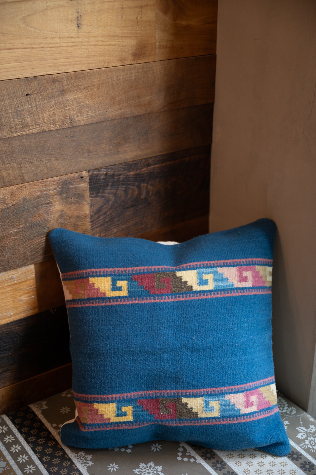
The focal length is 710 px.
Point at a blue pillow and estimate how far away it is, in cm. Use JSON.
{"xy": [171, 340], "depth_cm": 127.9}
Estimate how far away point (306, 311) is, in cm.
139.9
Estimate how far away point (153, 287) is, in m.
1.29
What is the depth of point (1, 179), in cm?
129.4
